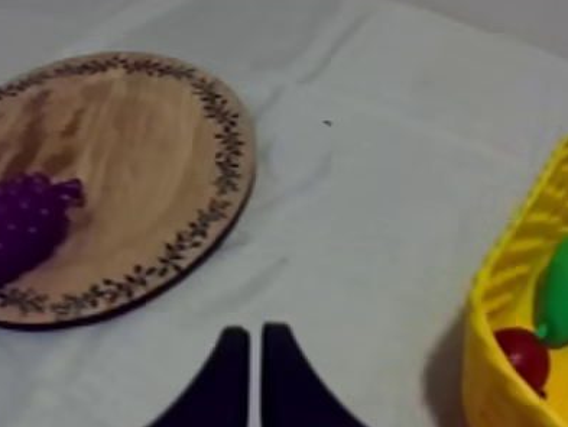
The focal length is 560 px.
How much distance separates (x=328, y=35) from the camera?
1.868 feet

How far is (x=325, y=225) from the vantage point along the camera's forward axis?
0.406 meters

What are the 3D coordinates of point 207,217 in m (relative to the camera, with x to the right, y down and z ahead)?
(-0.054, 0.003, 0.393)

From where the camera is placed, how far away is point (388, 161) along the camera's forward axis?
45.0 cm

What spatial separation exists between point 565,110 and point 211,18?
1.268ft

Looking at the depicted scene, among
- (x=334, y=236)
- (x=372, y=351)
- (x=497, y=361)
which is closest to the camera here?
(x=497, y=361)

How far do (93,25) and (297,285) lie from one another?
405 mm

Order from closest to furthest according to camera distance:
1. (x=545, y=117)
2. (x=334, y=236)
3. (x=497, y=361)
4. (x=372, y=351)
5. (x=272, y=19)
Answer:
(x=497, y=361) → (x=372, y=351) → (x=334, y=236) → (x=545, y=117) → (x=272, y=19)

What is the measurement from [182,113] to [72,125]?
10.2cm

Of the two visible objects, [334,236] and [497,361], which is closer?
[497,361]

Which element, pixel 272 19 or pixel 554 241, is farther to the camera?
pixel 272 19

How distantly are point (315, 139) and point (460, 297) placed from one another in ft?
0.587

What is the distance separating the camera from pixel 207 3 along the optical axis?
2.015ft

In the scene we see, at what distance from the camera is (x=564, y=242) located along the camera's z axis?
333 millimetres

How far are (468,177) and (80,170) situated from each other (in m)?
0.317

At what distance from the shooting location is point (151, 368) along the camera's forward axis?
0.329 metres

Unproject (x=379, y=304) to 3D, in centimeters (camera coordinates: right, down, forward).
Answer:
(6.3, 6.0, 36.3)

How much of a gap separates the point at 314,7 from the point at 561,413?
488 mm

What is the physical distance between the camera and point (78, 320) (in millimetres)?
340

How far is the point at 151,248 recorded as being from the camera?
37.9cm

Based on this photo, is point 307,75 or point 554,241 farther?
point 307,75

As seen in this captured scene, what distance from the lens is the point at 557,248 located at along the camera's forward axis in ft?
1.106

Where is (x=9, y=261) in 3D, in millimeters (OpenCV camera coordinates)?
(-184, 32, 345)
